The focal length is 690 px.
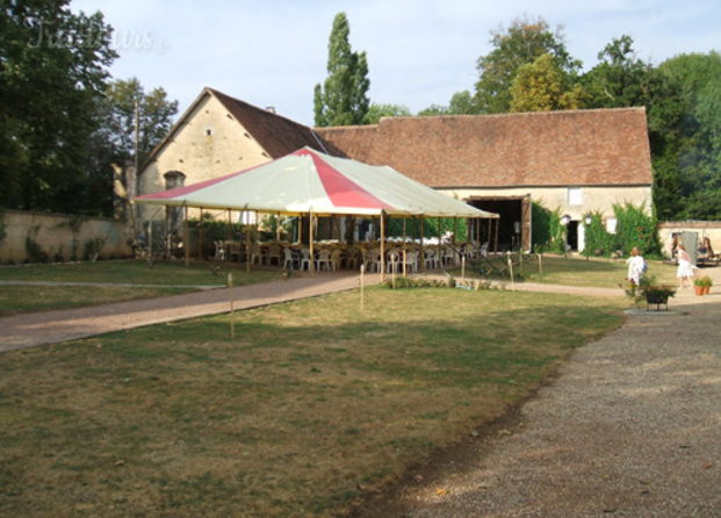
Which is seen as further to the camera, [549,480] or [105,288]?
[105,288]

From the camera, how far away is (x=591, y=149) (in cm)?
3459

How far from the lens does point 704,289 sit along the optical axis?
15711 millimetres

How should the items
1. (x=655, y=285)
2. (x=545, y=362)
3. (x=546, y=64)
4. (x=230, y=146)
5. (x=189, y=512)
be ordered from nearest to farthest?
(x=189, y=512) < (x=545, y=362) < (x=655, y=285) < (x=230, y=146) < (x=546, y=64)

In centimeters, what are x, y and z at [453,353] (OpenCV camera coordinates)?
(108, 110, 804)

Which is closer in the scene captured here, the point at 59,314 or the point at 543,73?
the point at 59,314

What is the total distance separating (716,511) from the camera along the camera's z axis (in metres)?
3.71

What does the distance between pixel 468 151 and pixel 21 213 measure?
2204 cm

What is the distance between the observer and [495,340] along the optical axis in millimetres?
9031

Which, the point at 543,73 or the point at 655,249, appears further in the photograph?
the point at 543,73

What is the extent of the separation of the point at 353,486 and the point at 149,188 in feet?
92.2

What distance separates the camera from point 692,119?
147ft

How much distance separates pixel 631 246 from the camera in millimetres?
32906

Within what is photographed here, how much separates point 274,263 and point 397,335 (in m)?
14.1

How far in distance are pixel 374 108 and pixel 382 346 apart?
67743mm

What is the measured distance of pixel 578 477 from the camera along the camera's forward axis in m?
4.21

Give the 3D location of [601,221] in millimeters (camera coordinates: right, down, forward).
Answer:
(11721, -1831, 33594)

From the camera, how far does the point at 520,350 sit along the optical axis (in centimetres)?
841

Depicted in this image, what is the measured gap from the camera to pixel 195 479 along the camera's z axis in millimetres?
4098

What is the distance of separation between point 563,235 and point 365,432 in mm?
30761

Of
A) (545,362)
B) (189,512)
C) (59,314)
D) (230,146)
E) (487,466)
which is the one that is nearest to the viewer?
(189,512)

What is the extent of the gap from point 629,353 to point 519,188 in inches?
1049

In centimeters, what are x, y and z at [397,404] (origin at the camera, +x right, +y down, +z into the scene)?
(31, 122, 578)
